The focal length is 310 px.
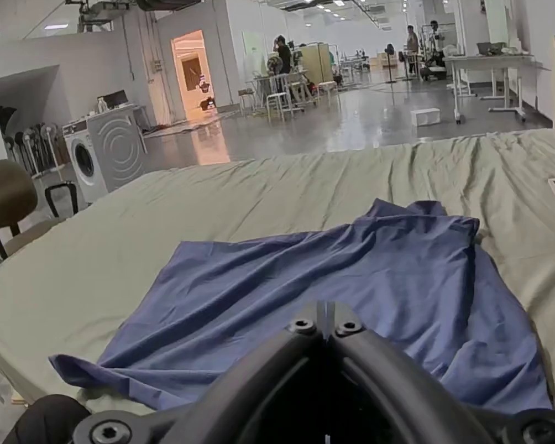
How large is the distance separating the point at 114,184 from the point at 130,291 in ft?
8.269

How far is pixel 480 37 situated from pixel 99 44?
8.770 metres

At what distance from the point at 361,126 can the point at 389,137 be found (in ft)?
2.560

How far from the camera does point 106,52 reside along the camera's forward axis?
262.21 inches

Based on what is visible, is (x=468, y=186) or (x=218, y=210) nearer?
(x=468, y=186)

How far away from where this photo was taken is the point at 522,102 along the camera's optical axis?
279.0 cm

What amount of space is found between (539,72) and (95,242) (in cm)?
389.9

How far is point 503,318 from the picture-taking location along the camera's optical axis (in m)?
0.332

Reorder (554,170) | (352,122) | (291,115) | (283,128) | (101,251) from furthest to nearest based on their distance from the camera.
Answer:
1. (291,115)
2. (283,128)
3. (352,122)
4. (101,251)
5. (554,170)

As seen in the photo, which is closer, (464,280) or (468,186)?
(464,280)

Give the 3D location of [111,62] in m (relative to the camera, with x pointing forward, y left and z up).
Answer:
(6.856, 4.529, 3.925)

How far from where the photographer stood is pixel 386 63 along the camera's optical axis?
647.5 centimetres

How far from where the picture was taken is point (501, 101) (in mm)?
3352

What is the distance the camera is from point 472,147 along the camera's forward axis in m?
0.899

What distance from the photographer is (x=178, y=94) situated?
7.565m

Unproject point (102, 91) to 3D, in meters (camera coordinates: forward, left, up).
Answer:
(6.786, 4.574, 3.061)

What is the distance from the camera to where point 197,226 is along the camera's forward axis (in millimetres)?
848

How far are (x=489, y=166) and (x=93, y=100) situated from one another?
834.3cm

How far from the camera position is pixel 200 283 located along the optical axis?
59.7 cm

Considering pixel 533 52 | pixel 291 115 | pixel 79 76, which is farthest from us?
pixel 79 76

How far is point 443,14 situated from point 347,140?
5.396 meters

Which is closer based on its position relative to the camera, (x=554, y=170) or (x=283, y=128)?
(x=554, y=170)

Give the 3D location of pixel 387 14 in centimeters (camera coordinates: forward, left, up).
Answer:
(610.2, -256.8, 499.3)
